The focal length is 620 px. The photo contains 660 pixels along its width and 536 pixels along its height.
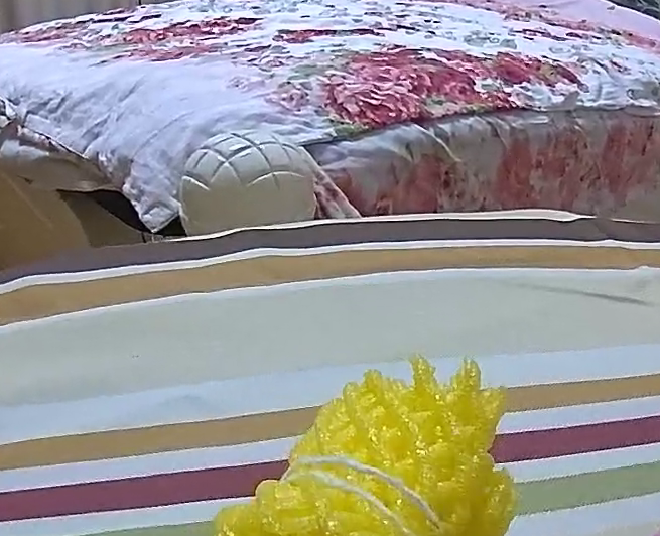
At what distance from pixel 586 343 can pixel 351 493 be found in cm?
15.2

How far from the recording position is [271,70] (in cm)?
58.0

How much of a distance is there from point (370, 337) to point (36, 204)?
652 millimetres

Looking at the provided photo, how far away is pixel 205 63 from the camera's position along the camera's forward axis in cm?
61.2

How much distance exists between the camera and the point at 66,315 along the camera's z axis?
23.8 cm

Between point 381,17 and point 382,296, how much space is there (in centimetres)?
117.0

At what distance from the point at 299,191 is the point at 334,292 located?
169mm

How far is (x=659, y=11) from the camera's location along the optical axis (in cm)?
169.2

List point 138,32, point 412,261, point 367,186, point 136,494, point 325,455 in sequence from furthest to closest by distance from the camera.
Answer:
point 138,32, point 367,186, point 412,261, point 136,494, point 325,455

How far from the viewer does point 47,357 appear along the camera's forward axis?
0.215 metres

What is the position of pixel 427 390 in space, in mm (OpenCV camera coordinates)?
(21, 26, 132)

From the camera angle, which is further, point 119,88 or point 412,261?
point 119,88

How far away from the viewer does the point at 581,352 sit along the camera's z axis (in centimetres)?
21.8

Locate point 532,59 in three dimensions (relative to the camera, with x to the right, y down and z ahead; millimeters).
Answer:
(283, -315, 829)

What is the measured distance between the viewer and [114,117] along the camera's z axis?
516mm

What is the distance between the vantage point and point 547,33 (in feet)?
4.136

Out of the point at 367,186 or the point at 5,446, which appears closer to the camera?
the point at 5,446
